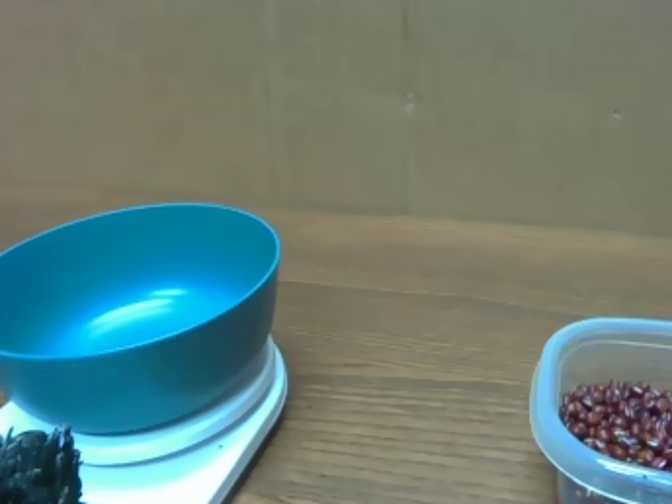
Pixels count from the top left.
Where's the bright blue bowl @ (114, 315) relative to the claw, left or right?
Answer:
left
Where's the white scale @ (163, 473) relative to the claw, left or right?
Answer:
left
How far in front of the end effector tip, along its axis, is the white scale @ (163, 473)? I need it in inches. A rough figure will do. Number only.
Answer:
6
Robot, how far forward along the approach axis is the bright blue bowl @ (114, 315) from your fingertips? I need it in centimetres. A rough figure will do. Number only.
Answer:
27
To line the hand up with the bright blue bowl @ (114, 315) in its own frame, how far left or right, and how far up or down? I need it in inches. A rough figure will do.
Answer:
left: 7, down: 6
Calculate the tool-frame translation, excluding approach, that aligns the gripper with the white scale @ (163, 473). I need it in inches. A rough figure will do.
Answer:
left: 4, down: 7
